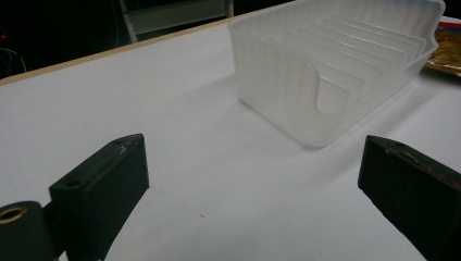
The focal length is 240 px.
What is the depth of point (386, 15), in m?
0.31
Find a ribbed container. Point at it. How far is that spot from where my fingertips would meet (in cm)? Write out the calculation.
Where the fingertips would meet: at (250, 146), depth ≈ 11.4 cm
Ribbed container: at (331, 53), depth ≈ 27.4 cm
Forward = object depth - fingertip depth = 27.4 - 11.4 = 16.0 cm
Right of the fingertips ≈ 10.7 cm
Down from the fingertips ≈ -9.7 cm
Total distance = √(forward² + right² + down²) = √(16.0² + 10.7² + (-9.7)²) = 21.6 cm
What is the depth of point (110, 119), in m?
0.29
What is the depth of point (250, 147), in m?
0.24
